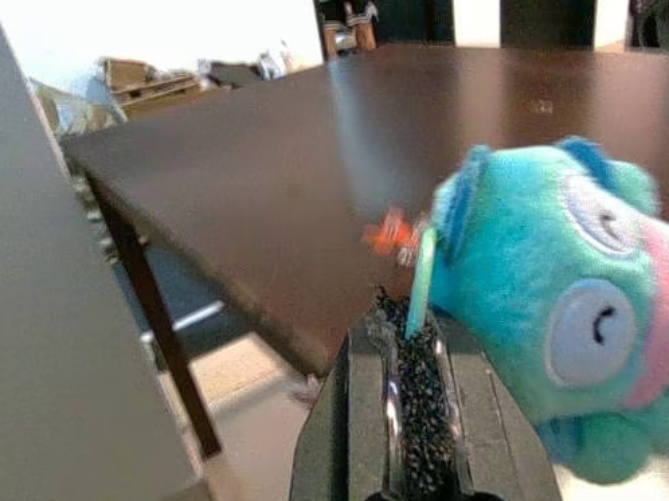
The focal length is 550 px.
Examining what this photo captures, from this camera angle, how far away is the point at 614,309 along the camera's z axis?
0.105 meters

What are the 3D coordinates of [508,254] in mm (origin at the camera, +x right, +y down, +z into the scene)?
(35, 1, 107)

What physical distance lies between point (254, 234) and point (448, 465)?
34.9 cm

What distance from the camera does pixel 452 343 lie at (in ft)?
0.317

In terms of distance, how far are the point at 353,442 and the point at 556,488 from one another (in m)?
0.026

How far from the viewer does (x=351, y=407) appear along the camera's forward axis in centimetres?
7.5

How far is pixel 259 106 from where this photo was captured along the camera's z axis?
804 mm

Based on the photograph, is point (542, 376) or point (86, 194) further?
point (86, 194)

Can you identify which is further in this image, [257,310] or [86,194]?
[86,194]

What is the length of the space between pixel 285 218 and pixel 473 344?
33.5 cm

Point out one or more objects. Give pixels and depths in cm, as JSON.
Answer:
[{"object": "turquoise plush toy", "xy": [589, 304], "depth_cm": 10.4}]

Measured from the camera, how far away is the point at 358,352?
85 mm

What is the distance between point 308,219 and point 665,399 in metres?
0.320

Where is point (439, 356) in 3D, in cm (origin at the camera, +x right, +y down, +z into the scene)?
(1.8, 1.8, 9.1)

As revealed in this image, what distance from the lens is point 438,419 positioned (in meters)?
0.077

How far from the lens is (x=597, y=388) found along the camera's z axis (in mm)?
110

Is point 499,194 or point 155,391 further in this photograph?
point 155,391

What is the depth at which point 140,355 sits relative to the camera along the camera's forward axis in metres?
0.816
